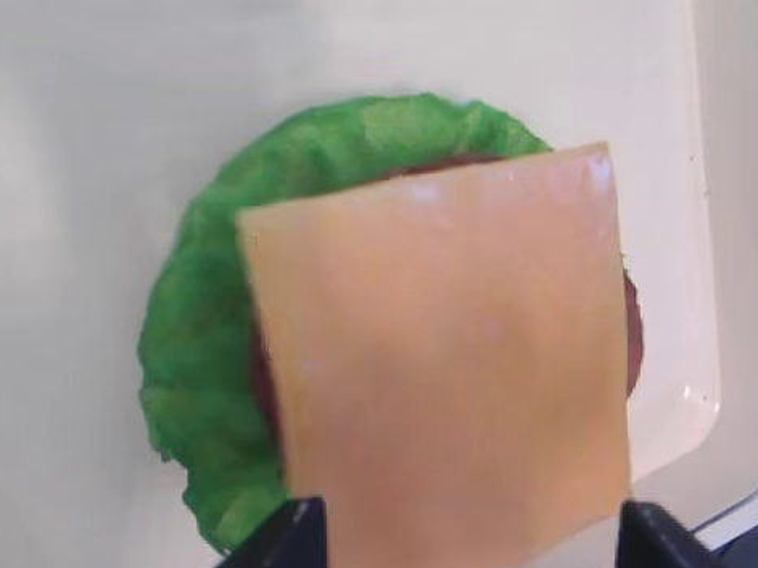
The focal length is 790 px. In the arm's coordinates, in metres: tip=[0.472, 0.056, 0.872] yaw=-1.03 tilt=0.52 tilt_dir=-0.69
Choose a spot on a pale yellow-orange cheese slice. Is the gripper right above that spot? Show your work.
Pale yellow-orange cheese slice: pixel (443, 306)
Spot straight below the gripper: (380, 458)
Gap right in the image ≈ 0.014 m
Gap up in the image ≈ 0.029 m
Image right, in the arm's axes = (cos(yaw), sin(yaw)) = (cos(-1.03), sin(-1.03)) = (0.515, -0.857)
Image up, in the arm's axes = (-sin(yaw), cos(yaw)) = (0.857, 0.515)
Move = gap right × image right + gap up × image up = 0.014 × (0.515, -0.857) + 0.029 × (0.857, 0.515) = (0.032, 0.003) m
New position = tip + move = (0.472, 0.056) + (0.032, 0.003) = (0.504, 0.059) m
Length of the move = √(0.032² + 0.003²) = 0.032 m
Lined up (within 0.02 m)? 0.032 ≥ 0.02, so no
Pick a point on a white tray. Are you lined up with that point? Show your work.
White tray: pixel (100, 111)
Spot straight below the gripper: (380, 458)
Gap right in the image ≈ -0.039 m
Gap up in the image ≈ 0.067 m
Image right, in the arm's axes = (cos(yaw), sin(yaw)) = (cos(-1.03), sin(-1.03)) = (0.515, -0.857)
Image up, in the arm's axes = (-sin(yaw), cos(yaw)) = (0.857, 0.515)
Move = gap right × image right + gap up × image up = -0.039 × (0.515, -0.857) + 0.067 × (0.857, 0.515) = (0.037, 0.068) m
New position = tip + move = (0.472, 0.056) + (0.037, 0.068) = (0.509, 0.124) m
Length of the move = √(0.037² + 0.068²) = 0.077 m
Lined up (within 0.02 m)? 0.077 ≥ 0.02, so no
